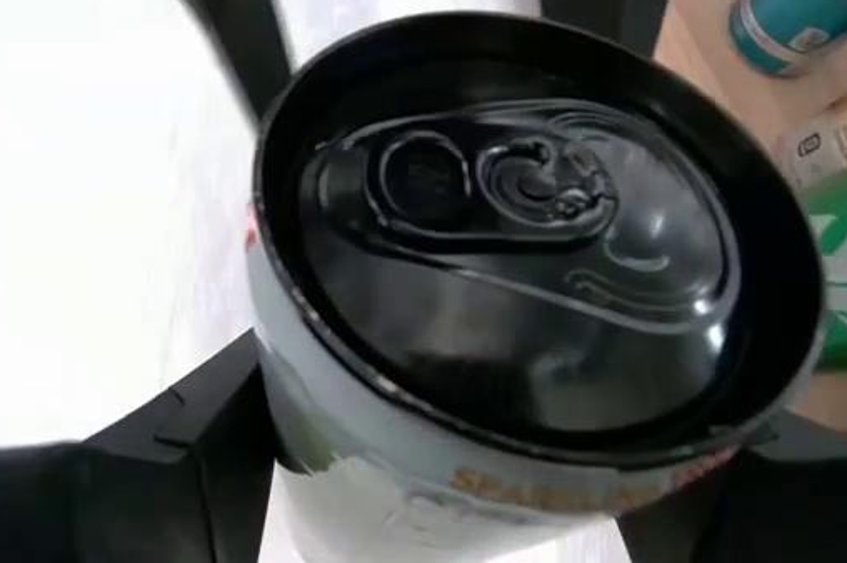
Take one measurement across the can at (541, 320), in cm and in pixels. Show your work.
Real size ~ 6.7 cm
Endpoints: (491, 14), (575, 527)
Size in the image = sqrt((575 - 491)**2 + (527 - 14)**2) = 520 px
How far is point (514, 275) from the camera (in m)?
0.066
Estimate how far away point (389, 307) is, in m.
0.063
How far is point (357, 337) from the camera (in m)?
0.062
